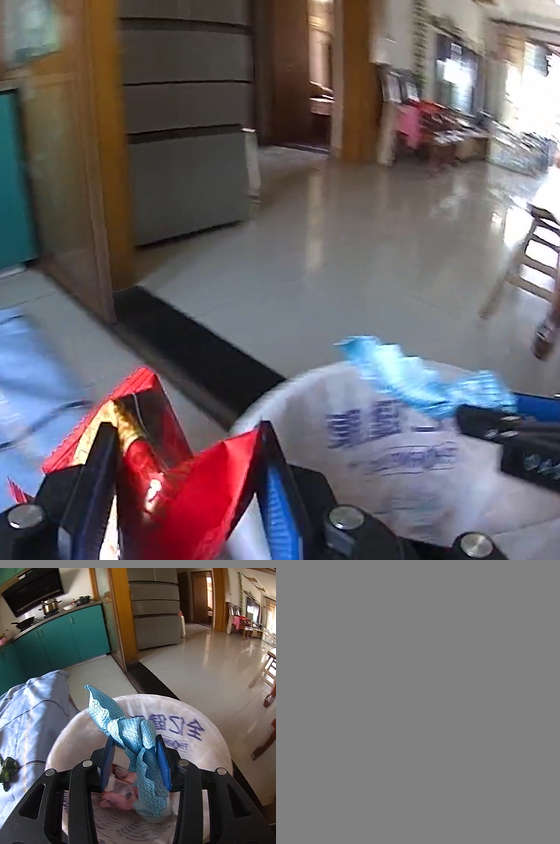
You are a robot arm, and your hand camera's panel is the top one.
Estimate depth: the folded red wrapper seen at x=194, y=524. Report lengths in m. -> about 0.088 m
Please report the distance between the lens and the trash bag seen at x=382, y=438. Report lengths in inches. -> about 15.5 in
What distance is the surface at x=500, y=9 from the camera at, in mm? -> about 4724 mm
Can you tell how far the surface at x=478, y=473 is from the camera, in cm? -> about 36.8 cm
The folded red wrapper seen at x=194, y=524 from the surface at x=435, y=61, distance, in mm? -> about 5621 mm
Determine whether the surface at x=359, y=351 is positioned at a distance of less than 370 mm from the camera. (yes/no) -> yes
